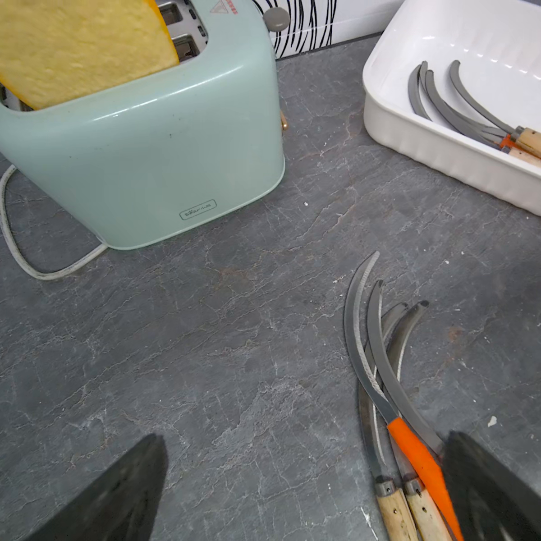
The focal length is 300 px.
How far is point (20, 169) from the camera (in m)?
0.226
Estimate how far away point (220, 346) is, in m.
0.314
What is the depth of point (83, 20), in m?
0.181
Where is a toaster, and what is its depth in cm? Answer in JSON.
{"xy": [155, 154], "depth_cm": 24.5}
